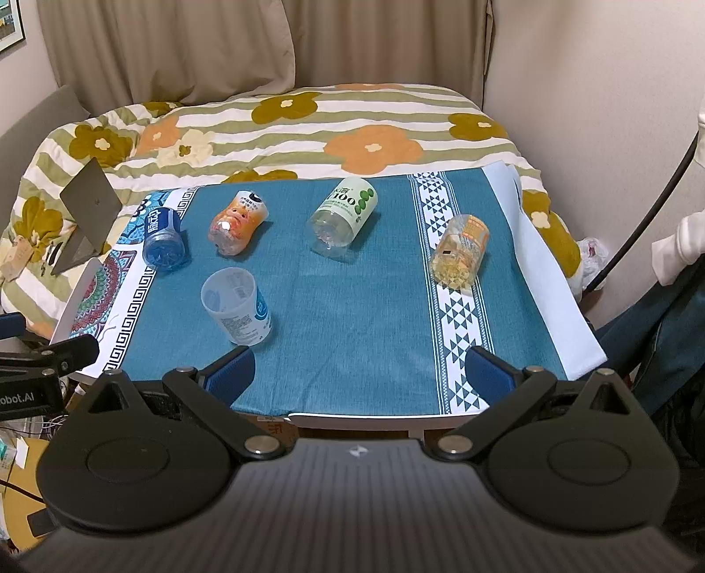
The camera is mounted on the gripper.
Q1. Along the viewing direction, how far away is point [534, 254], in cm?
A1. 36.8

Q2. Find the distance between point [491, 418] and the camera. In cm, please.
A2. 6.3

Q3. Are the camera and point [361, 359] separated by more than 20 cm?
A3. Yep

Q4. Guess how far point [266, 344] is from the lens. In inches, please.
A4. 14.5

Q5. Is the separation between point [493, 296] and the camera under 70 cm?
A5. Yep

